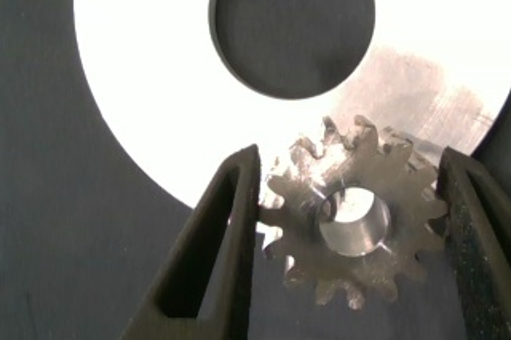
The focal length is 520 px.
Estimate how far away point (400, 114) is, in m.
0.155
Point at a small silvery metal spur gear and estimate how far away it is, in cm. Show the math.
Location: (385, 197)
Opposite edges: (307, 282), (406, 142)
Apparent span = √((406 − 307)² + (282 − 142)²) = 171 px
Real span ≈ 3.8 cm
Distance from the camera = focal length × real span / apparent span = 520 × 3.8 / 171 = 11.6 cm
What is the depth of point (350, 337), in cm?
17.9
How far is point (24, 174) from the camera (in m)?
0.179
